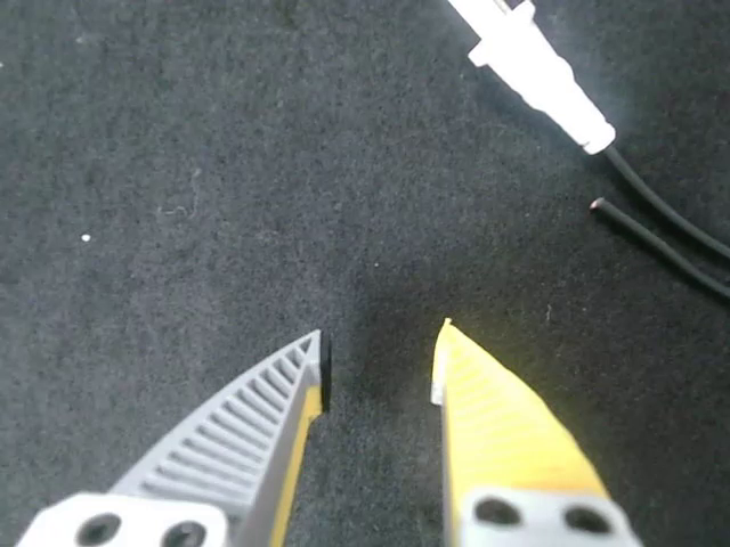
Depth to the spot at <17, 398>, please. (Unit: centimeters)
14.8 centimeters
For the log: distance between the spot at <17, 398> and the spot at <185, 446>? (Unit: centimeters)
8.8 centimeters
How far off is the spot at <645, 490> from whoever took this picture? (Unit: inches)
5.4 inches
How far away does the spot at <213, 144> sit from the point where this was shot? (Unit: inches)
5.4 inches
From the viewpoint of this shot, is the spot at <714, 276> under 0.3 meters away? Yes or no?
yes
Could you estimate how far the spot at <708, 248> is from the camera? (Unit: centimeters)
13.1 centimeters
